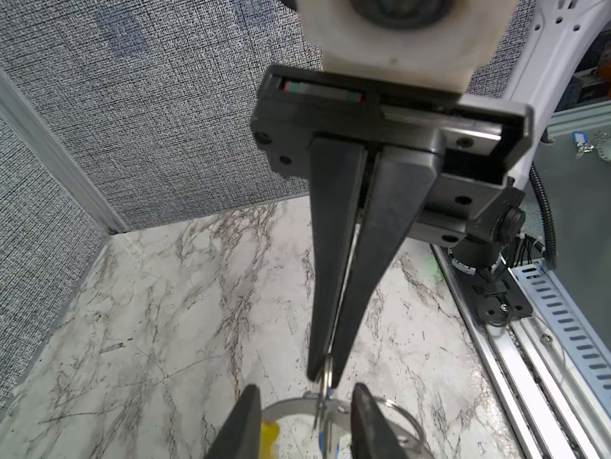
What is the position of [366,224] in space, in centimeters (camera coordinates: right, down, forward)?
(2.1, -0.2, 10.0)

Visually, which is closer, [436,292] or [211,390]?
[211,390]

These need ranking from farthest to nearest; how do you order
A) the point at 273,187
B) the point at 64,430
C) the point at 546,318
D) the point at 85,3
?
the point at 273,187 > the point at 85,3 > the point at 64,430 > the point at 546,318

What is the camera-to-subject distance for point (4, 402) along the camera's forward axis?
481 millimetres

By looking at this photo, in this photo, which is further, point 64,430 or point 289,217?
point 289,217

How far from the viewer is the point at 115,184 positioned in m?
0.72

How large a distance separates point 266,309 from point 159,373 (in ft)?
0.60

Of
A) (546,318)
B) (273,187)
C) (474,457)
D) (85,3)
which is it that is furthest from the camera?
(273,187)

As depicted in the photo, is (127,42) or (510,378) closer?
(510,378)

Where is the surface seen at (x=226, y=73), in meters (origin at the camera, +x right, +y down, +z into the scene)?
(-0.151, -0.278, 0.566)

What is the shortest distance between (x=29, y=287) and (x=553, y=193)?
984 mm

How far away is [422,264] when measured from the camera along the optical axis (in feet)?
1.58

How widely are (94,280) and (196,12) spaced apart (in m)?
0.54

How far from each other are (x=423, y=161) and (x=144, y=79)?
635 mm

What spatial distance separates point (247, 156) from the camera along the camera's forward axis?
2.236 feet

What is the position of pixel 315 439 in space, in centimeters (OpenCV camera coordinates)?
(1.1, 23.0, 34.8)

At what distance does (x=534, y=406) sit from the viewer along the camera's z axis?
12.88 inches

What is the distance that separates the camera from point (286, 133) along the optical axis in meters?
0.12

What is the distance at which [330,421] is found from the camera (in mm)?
81

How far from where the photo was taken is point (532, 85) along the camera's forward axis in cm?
31.8

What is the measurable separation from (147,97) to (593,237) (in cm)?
80.3

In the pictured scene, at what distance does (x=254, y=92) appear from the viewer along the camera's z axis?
1.935 feet

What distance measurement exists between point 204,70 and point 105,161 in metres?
0.32
